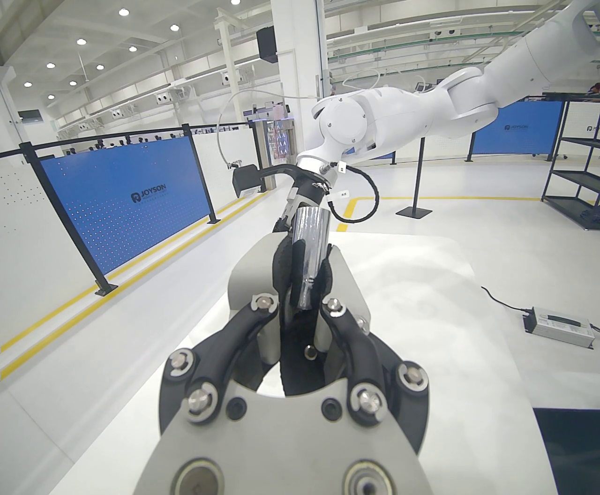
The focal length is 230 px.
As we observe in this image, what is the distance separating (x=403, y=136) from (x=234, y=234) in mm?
2342

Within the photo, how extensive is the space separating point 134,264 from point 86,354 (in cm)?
114.0

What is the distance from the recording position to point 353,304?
3.69 inches

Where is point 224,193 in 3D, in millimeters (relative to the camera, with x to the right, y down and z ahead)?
(-908, -842, 3232)

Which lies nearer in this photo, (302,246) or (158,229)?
(302,246)

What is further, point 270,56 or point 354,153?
point 270,56

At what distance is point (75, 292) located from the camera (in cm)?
179.4

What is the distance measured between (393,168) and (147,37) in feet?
19.193

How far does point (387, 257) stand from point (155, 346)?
1.327 metres

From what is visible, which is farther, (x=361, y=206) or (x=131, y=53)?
(x=131, y=53)

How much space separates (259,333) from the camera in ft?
0.287

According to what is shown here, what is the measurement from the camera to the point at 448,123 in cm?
39.1

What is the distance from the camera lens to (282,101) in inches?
190.80

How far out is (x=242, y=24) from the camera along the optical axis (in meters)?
4.750

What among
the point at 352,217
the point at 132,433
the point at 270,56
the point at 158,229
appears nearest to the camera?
the point at 132,433

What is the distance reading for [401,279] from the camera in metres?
0.547

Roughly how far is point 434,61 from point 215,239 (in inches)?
258.56

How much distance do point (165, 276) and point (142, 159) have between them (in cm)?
113.5

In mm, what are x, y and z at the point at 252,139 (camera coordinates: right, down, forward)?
(-566, -1847, 3674)

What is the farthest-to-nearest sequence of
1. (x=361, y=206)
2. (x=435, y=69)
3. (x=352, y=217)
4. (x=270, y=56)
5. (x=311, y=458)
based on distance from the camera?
1. (x=435, y=69)
2. (x=270, y=56)
3. (x=361, y=206)
4. (x=352, y=217)
5. (x=311, y=458)

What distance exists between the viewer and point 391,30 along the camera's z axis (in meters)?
4.740

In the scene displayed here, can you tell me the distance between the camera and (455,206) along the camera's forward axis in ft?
8.079

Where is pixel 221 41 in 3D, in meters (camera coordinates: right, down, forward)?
(-1.516, -4.821, 4.866)
